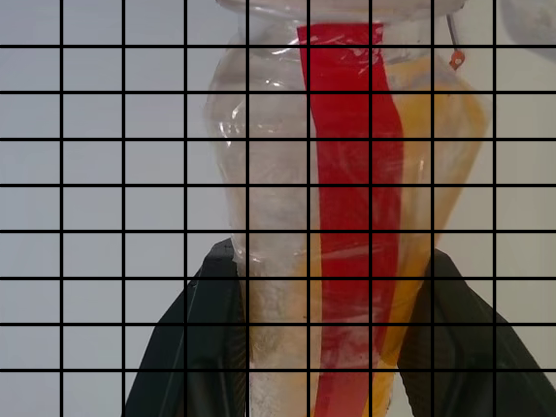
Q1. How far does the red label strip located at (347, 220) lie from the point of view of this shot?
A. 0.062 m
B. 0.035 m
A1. A

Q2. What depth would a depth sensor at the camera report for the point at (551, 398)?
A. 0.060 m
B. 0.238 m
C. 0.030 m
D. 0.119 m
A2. A

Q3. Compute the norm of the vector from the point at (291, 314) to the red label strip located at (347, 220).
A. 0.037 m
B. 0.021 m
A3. B

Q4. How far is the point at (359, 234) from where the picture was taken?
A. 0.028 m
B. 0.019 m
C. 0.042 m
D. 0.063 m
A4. D

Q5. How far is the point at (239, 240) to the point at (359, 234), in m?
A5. 0.022 m.

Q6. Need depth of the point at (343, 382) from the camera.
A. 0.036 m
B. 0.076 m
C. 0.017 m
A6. B

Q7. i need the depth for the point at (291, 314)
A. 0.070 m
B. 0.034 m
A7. A

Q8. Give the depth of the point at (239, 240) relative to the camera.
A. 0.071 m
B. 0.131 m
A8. A

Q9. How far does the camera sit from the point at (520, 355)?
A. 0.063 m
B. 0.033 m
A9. A

